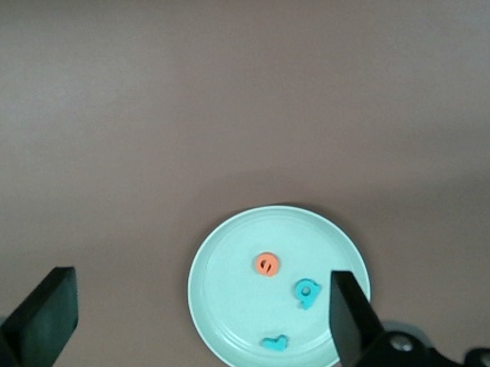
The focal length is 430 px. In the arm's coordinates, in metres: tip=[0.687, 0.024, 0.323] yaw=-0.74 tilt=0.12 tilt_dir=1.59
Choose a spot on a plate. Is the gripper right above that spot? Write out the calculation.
Plate: at (244, 307)
Spot straight below the gripper: (248, 168)
Gap right in the picture ≈ -0.007 m
Gap up in the picture ≈ -0.161 m
Picture right, in the arm's axes = (cos(yaw), sin(yaw)) = (cos(-0.74), sin(-0.74)) = (0.738, -0.674)
Picture up, in the arm's axes = (-sin(yaw), cos(yaw)) = (0.674, 0.738)
Move = gap right × picture right + gap up × picture up = -0.007 × (0.738, -0.674) + (-0.161) × (0.674, 0.738) = (-0.114, -0.114) m
Target = tip + move = (0.687, 0.024) + (-0.114, -0.114) = (0.573, -0.090) m
Length of the move = √((-0.114)² + (-0.114)²) = 0.161 m
Lined up (within 0.02 m)? 0.161 ≥ 0.02, so no
